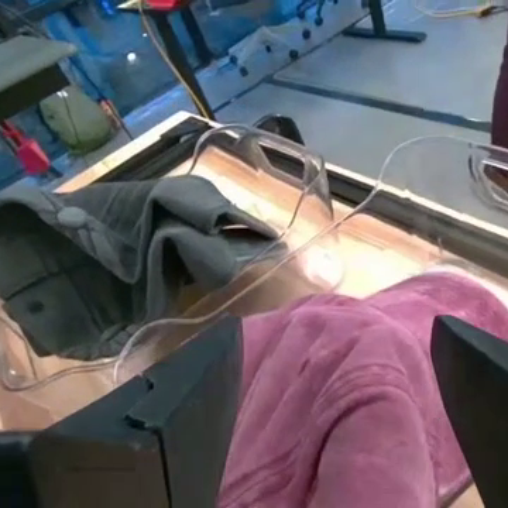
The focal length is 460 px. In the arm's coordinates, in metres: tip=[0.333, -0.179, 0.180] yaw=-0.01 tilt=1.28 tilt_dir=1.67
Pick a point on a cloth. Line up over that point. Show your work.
Cloth: at (345, 439)
Where the gripper would land: (395, 445)
Gap right in the image ≈ -0.015 m
Gap up in the image ≈ 0.004 m
Image right, in the arm's axes = (cos(yaw), sin(yaw)) = (cos(-0.01), sin(-0.01)) = (1.000, -0.010)
Image up, in the arm's axes = (-sin(yaw), cos(yaw)) = (0.010, 1.000)
Move = gap right · image right + gap up · image up = -0.015 · (1.000, -0.010) + 0.004 · (0.010, 1.000) = (-0.015, 0.004) m
New position = tip + move = (0.333, -0.179) + (-0.015, 0.004) = (0.318, -0.175) m
Length of the move = √((-0.015)² + 0.004²) = 0.016 m
Lined up before moving (within 0.02 m)? 0.016 < 0.02, so yes
